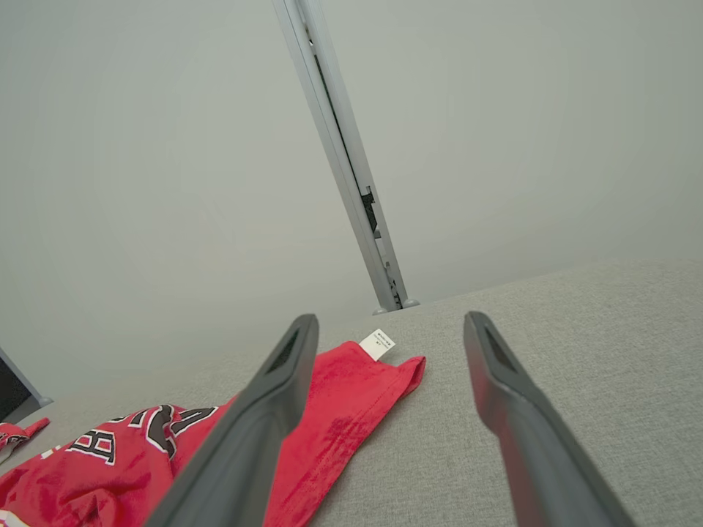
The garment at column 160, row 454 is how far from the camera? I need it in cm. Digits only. 27.0
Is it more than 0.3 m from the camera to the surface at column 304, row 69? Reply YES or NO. YES
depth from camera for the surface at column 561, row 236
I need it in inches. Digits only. 27.5
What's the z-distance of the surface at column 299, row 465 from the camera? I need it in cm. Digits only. 24.8
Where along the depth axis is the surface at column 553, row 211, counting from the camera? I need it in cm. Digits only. 68.5
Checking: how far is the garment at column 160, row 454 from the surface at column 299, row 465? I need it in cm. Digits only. 10.8
